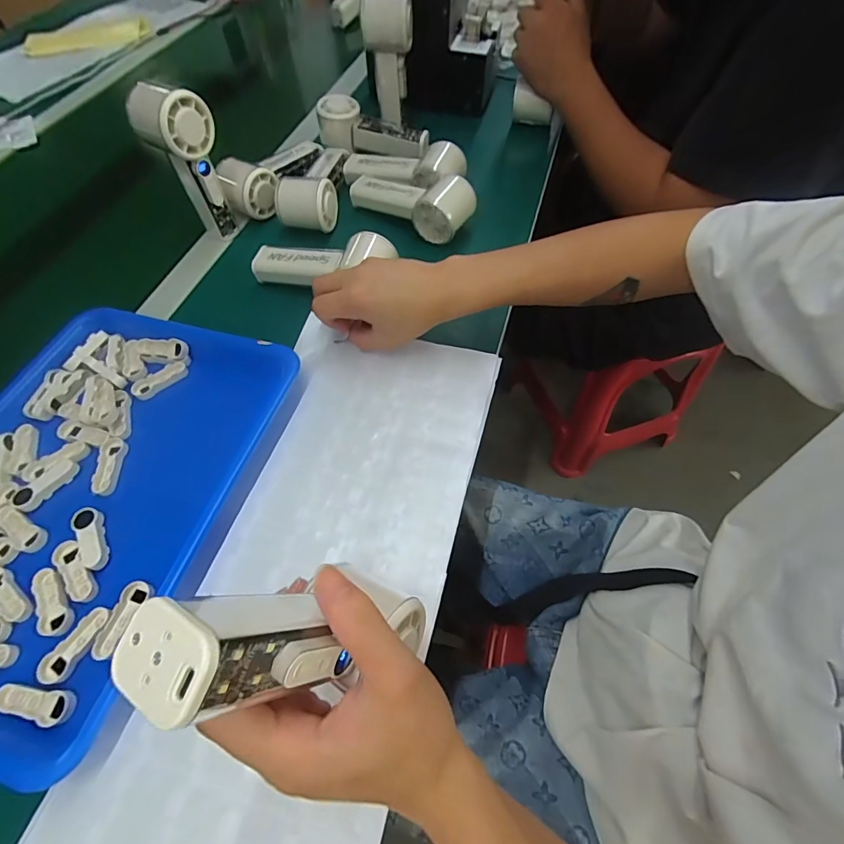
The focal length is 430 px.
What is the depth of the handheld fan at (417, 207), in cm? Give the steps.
Opposite edges: (350, 200), (477, 198)
True span ≈ 15.1 cm
Span in the image = √((477 - 350)² + (200 - 198)²) = 127 px
Depth = focal length · true span / span in the image = 430 · 15.1 / 127 = 51.1 cm
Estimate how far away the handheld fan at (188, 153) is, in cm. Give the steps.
Opposite edges: (133, 86), (238, 228)
True span ≈ 19.2 cm
Span in the image = √((238 - 133)² + (228 - 86)²) = 177 px
Depth = focal length · true span / span in the image = 430 · 19.2 / 177 = 46.6 cm
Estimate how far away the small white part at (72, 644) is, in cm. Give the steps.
Opposite edges: (39, 682), (109, 612)
True span ≈ 6.8 cm
Span in the image = √((109 - 39)² + (682 - 612)²) = 99 px
Depth = focal length · true span / span in the image = 430 · 6.8 / 99 = 29.5 cm
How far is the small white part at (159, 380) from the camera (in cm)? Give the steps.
Opposite edges: (133, 395), (188, 364)
True span ≈ 6.1 cm
Span in the image = √((188 - 133)² + (395 - 364)²) = 63 px
Depth = focal length · true span / span in the image = 430 · 6.1 / 63 = 41.6 cm
